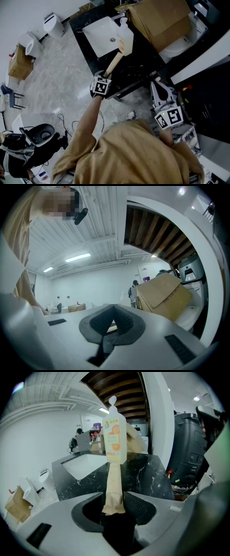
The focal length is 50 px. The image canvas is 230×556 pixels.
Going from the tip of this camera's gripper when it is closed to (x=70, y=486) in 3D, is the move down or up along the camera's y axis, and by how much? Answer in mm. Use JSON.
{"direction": "down", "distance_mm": 27}

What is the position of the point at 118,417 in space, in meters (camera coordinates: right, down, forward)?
(0.011, -0.179, 0.169)

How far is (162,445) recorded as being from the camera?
0.490 m

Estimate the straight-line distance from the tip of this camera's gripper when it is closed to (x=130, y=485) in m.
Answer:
0.056

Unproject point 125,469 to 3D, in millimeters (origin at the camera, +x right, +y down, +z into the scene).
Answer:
(45, 22, 228)

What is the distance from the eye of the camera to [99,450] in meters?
0.540

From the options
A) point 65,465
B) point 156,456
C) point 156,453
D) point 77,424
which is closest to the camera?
point 156,456

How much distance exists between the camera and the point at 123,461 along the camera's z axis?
270 mm

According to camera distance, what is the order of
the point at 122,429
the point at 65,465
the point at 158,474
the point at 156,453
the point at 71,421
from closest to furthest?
the point at 158,474 → the point at 122,429 → the point at 65,465 → the point at 156,453 → the point at 71,421

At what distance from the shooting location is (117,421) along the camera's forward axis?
0.576 ft

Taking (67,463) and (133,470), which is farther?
(67,463)

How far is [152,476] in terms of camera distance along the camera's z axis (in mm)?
173

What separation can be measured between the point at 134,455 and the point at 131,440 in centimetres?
16.5

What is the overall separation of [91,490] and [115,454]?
0.176 m

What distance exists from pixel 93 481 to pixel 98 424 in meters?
1.166

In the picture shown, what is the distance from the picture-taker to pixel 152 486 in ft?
0.442

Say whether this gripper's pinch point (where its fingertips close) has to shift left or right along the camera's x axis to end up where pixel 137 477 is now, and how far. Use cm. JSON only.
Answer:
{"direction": "right", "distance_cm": 7.1}

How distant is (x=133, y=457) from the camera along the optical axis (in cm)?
33.1

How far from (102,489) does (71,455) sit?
743 mm

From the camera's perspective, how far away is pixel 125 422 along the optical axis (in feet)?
0.681

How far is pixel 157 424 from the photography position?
648 mm

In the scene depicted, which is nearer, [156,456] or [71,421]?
[156,456]

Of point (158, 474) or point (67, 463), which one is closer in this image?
point (158, 474)

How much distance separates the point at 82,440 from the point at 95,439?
332 millimetres

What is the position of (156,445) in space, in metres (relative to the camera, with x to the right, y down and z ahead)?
(0.770, -0.362, 0.846)

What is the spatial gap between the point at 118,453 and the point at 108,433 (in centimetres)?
9.9

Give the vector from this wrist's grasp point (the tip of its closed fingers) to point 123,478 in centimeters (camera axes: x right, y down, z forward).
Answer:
(2.2, -0.5, 7.4)
